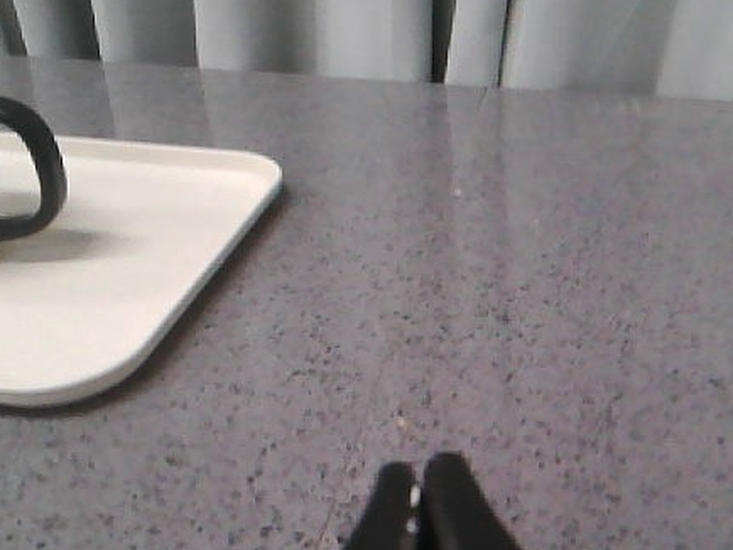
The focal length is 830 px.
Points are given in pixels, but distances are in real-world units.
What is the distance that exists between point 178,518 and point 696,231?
0.288 metres

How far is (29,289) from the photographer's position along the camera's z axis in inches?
14.41

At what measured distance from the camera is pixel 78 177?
47.1cm

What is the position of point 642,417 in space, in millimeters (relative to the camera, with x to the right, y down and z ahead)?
(96, 50, 285)

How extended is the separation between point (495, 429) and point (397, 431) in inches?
1.32

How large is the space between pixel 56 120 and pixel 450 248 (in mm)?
305

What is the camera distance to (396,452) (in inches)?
10.72

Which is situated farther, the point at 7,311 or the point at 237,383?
the point at 7,311

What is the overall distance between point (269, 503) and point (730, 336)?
196mm

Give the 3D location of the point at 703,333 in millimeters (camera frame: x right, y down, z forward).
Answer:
(136, 24, 329)

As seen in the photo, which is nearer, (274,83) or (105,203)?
(105,203)

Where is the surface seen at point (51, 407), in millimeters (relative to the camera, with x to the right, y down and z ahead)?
(-109, 46, 298)

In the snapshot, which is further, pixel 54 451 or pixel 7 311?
pixel 7 311

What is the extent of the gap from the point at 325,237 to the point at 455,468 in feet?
1.003

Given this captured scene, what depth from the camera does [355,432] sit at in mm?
282

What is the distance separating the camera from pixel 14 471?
0.270 metres

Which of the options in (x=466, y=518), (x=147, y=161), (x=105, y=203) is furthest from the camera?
(x=147, y=161)

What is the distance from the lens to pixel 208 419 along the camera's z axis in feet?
0.952

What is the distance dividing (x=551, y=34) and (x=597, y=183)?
18.4cm

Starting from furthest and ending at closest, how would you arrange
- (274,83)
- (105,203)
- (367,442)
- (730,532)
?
(274,83), (105,203), (367,442), (730,532)

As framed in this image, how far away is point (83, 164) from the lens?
0.485 meters

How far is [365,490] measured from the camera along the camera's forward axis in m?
0.258

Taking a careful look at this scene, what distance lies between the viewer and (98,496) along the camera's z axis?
259 mm
